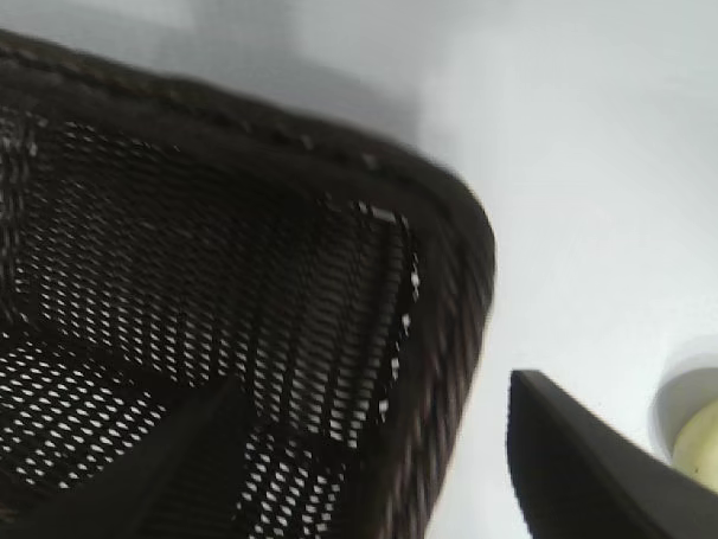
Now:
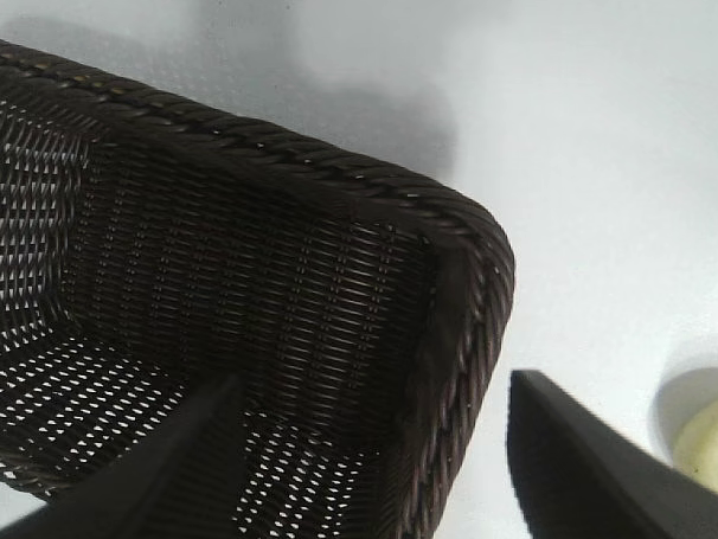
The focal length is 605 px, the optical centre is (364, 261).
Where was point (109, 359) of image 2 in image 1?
[68, 365]
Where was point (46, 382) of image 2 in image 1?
out of view
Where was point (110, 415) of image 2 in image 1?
[65, 428]
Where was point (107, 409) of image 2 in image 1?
[61, 421]
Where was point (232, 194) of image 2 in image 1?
[193, 180]
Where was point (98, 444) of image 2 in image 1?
[49, 462]
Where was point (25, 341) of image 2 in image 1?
out of view
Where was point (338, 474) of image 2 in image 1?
[317, 491]
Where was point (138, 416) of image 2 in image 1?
[95, 429]
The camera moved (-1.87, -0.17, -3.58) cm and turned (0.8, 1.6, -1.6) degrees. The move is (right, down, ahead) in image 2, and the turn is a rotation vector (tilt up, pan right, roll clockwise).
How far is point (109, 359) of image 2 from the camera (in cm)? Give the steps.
Same point in image 1: (68, 365)
Lens distortion: small
Without the rotation = (68, 365) rotated by (-0.8, -1.6, 1.6) degrees = (43, 367)
Shift in x = 43 - 109 = -66 px
Pixels from centre = 43 - 364 = -321 px
Depth = (focal length × move right - pixels from centre × move ahead) / shift = (605 × (-1.87) - (-321) × (-3.58)) / (-66) = (-1131.35 - 1149.18) / (-66) = -2280.53 / (-66) = 34.6 cm
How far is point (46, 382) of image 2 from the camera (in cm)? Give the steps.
Same point in image 1: out of view, so can't triangulate
Depth by eye ≈ 32.5 cm
